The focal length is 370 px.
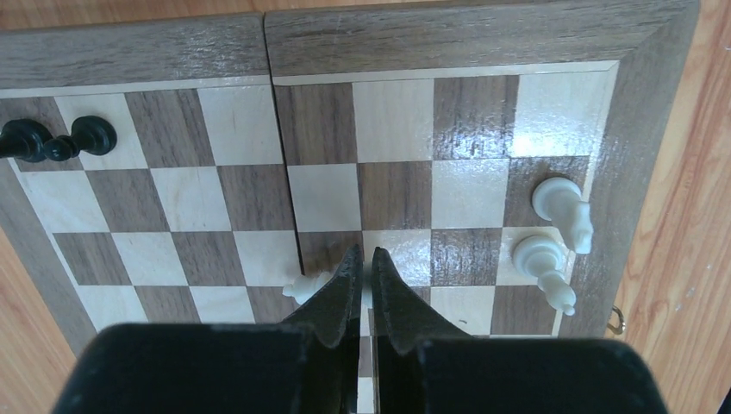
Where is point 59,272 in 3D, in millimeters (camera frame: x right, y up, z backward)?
(-157, -31, -185)

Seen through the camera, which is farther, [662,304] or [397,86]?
[662,304]

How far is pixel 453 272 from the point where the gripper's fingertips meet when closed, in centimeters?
4.4

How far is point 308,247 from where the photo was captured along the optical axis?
167 millimetres

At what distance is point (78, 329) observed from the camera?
20.2cm

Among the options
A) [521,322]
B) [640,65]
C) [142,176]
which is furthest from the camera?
[521,322]

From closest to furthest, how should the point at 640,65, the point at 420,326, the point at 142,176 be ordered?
1. the point at 420,326
2. the point at 640,65
3. the point at 142,176

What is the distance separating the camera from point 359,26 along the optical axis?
126mm

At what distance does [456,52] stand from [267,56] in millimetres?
66

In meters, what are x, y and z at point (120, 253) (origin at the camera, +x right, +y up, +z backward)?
(-0.120, -0.020, -0.176)

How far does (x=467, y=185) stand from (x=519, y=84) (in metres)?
0.042

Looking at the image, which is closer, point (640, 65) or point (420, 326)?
point (420, 326)

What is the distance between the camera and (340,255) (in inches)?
6.60

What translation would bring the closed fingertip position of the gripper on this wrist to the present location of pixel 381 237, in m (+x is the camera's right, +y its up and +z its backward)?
(0.005, 0.006, -0.013)

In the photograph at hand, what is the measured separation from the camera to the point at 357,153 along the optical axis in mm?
146

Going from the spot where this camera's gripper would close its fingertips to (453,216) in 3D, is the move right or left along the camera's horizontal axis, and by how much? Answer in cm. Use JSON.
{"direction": "right", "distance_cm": 3.5}

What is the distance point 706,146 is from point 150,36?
22.9 centimetres

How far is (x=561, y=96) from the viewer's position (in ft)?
0.433

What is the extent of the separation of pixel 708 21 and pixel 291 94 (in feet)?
0.522

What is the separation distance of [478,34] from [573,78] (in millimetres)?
37

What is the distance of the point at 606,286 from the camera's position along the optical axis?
16.7cm

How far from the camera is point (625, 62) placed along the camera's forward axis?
12.6 centimetres

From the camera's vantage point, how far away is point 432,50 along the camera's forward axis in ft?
0.419

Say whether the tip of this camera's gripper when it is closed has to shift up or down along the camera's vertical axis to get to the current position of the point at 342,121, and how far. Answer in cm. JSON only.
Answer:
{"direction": "up", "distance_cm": 5.1}

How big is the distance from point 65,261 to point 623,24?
256 mm

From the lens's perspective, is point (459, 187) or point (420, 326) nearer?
point (420, 326)

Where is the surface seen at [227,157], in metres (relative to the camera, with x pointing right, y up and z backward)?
(-0.059, 0.022, -0.150)
